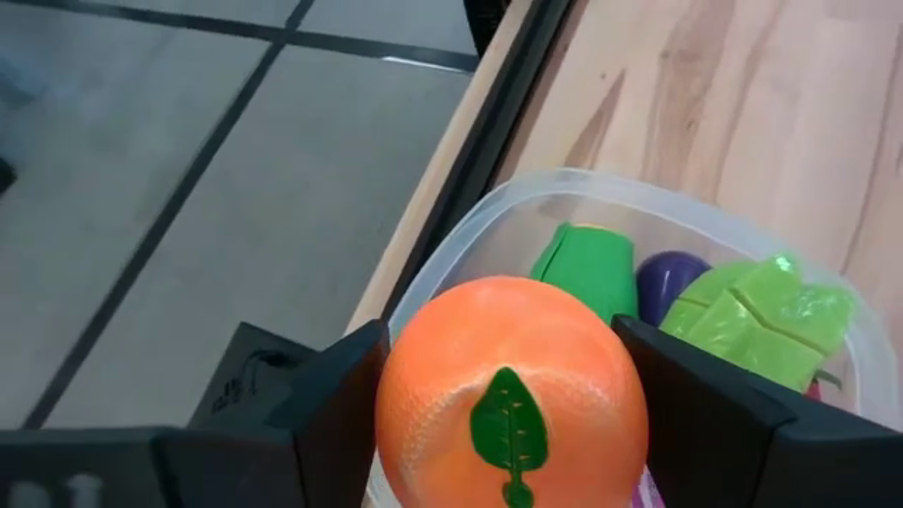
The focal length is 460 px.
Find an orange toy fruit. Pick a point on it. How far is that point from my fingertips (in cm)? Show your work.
Where the fingertips would meet: at (498, 339), depth ~ 11.0 cm
Orange toy fruit: at (511, 388), depth ~ 7.4 cm
Ahead = object depth - fingertip depth = 7.4 - 11.0 = -3.6 cm
Right of the fingertips ~ -0.1 cm
Down from the fingertips ~ 0.2 cm
Total distance = sqrt(ahead**2 + right**2 + down**2) = sqrt((-3.6)**2 + (-0.1)**2 + 0.2**2) = 3.6 cm
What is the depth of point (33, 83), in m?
2.095
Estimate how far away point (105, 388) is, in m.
1.325
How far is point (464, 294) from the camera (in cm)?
8.9
